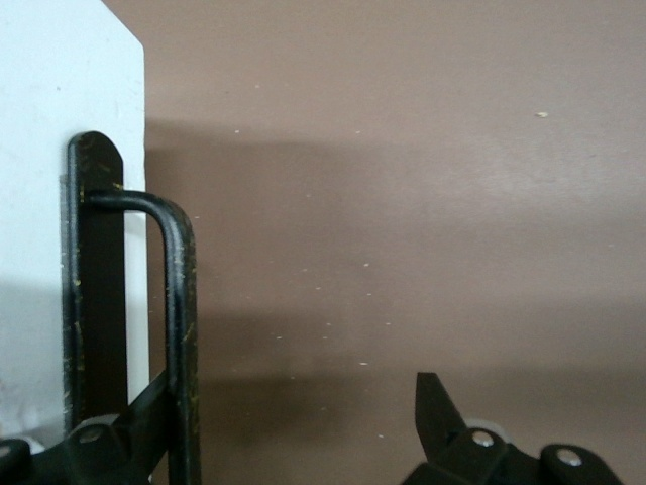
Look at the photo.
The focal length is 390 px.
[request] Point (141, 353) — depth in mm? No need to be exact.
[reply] 164 mm.
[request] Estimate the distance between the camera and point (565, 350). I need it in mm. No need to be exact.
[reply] 272 mm.
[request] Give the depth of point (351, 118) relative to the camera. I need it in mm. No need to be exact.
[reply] 285 mm.
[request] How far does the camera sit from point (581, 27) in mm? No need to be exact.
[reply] 276 mm.
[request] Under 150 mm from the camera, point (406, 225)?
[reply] No.
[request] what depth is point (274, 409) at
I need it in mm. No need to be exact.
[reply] 284 mm.
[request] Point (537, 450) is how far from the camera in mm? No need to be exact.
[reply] 271 mm.
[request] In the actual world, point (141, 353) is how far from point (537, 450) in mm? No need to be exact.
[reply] 268 mm.
